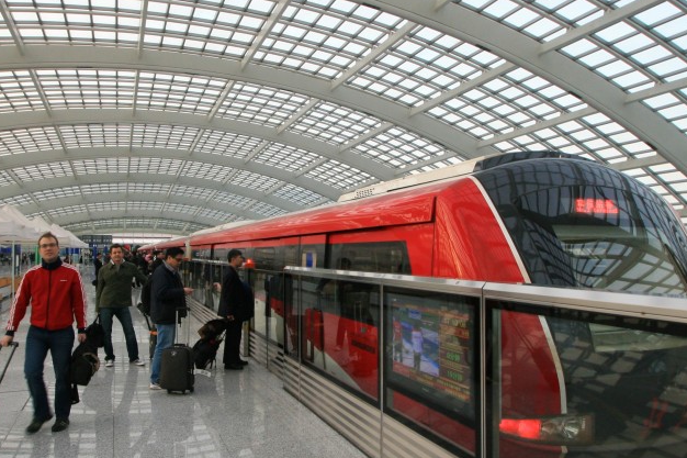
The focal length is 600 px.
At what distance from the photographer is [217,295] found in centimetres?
1188

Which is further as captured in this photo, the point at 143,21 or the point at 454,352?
the point at 143,21

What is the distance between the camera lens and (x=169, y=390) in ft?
22.3

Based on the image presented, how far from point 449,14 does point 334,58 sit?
8.10 m

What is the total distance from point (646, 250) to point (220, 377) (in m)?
5.23

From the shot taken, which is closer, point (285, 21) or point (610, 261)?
point (610, 261)

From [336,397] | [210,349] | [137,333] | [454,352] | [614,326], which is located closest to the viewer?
[614,326]

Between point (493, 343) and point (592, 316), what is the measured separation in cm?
67

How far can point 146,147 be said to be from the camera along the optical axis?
5074cm

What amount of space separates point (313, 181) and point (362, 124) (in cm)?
1673

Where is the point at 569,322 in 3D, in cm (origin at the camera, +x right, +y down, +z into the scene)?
(103, 43, 278)

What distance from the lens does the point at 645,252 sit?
5555mm

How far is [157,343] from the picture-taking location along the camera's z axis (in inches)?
291

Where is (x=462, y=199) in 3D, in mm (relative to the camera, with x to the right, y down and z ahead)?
(1105, -276, 5654)

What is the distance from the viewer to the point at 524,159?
6.25 metres

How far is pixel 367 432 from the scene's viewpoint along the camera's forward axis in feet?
15.2

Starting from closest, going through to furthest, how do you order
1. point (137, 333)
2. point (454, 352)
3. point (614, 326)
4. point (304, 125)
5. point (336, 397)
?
point (614, 326) < point (454, 352) < point (336, 397) < point (137, 333) < point (304, 125)

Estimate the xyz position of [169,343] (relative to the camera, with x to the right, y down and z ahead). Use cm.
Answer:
(-221, 145, 752)

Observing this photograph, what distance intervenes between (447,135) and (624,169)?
33.0ft

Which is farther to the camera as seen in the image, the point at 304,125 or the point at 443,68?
the point at 304,125

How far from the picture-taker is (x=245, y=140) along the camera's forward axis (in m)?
48.2

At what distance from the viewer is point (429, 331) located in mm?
3927

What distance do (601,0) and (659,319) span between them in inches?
932
